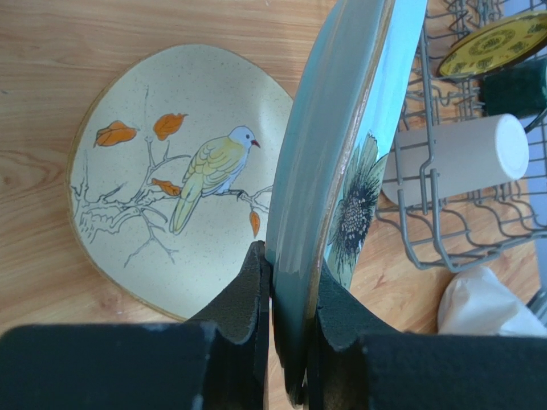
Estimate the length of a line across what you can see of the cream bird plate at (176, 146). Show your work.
True size ~ 18.4 cm
Edge pixels: (103, 273), (256, 66)
Apparent size = sqrt((256 - 103)**2 + (273 - 66)**2) = 257 px
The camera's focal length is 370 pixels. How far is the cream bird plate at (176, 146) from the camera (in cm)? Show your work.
Distance from the camera = focal length * true size / apparent size = 370 * 18.4 / 257 = 26.5 cm
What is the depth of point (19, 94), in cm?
21.3
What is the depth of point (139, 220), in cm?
24.3
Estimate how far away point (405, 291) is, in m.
0.45
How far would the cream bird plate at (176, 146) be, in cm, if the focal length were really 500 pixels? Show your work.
Distance from the camera = focal length * true size / apparent size = 500 * 18.4 / 257 = 35.8 cm
